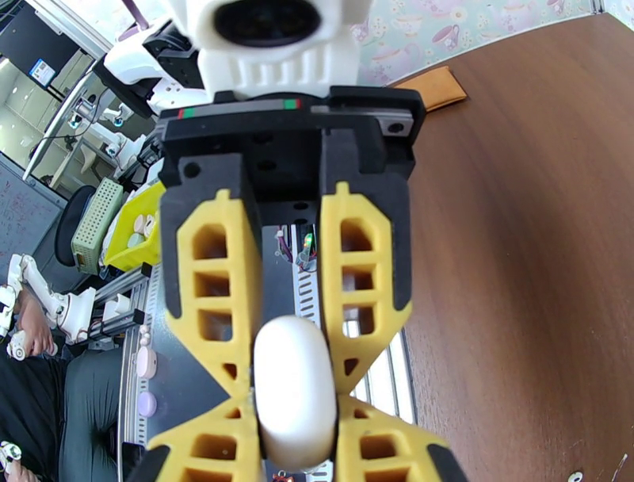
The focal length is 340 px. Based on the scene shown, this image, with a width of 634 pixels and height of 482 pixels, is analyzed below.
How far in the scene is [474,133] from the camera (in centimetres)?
38.8

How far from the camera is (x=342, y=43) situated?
0.088 meters

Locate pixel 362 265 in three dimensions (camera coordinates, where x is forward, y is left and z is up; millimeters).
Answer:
(94, -17, -6)

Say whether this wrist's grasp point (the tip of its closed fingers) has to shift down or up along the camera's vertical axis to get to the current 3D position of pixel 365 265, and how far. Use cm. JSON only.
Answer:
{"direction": "up", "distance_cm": 4.3}

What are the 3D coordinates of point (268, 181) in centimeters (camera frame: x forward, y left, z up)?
(12.1, 1.3, 2.3)

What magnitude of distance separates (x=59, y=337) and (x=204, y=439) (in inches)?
38.77

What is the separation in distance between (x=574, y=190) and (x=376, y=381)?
12.43 inches

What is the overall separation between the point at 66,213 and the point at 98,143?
2123mm

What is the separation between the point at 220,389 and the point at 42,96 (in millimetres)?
3490

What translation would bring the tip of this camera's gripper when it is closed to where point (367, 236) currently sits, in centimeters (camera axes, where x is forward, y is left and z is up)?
(0.7, -1.6, 5.1)

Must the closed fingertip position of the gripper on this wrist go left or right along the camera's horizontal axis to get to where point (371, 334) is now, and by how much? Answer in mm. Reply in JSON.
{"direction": "right", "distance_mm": 17}

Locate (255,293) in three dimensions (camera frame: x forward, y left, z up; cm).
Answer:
(10.0, 1.5, -1.5)

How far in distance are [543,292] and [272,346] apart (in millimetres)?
305

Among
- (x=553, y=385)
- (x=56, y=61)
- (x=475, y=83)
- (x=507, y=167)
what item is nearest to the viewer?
(x=553, y=385)

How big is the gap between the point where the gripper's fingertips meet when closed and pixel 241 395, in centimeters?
2.1

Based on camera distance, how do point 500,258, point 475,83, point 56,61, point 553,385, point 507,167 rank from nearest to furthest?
point 553,385
point 500,258
point 507,167
point 475,83
point 56,61

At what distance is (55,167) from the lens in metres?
2.392

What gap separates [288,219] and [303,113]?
0.050m

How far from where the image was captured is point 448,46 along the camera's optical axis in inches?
20.53

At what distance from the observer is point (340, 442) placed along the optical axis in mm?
65

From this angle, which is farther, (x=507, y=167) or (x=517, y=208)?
(x=507, y=167)

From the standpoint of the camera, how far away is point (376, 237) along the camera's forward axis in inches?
3.65

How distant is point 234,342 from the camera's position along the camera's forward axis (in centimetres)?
9.2

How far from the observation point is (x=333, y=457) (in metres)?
0.074

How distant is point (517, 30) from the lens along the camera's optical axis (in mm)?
462

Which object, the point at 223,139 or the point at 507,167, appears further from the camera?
the point at 507,167

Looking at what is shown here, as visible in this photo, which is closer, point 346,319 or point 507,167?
point 346,319
